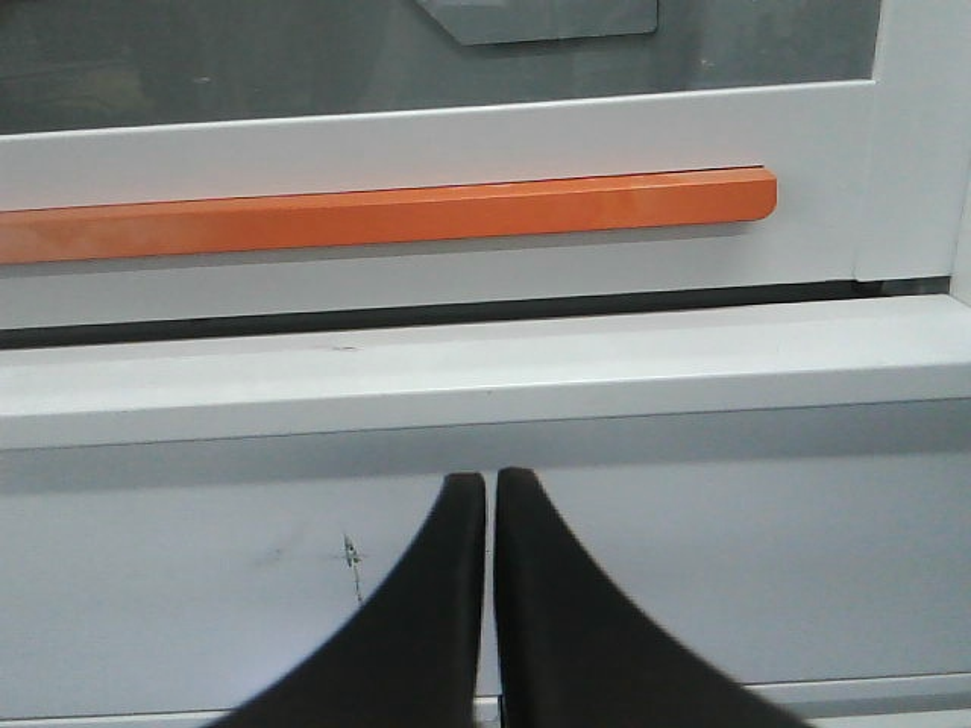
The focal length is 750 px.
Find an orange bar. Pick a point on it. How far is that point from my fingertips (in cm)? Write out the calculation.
Where the fingertips would meet: pixel (487, 527), depth ≈ 12.0 cm
Orange bar: pixel (716, 196), depth ≈ 37.3 cm
Ahead = object depth − fingertip depth = 37.3 − 12.0 = 25.3 cm
Right of the fingertips ≈ 11.3 cm
Down from the fingertips ≈ -10.1 cm
Distance = √(ahead² + right² + down²) = √(25.3² + 11.3² + (-10.1)²) = 29.5 cm
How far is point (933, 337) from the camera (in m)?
0.377
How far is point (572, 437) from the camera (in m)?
0.378
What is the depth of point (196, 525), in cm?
39.9
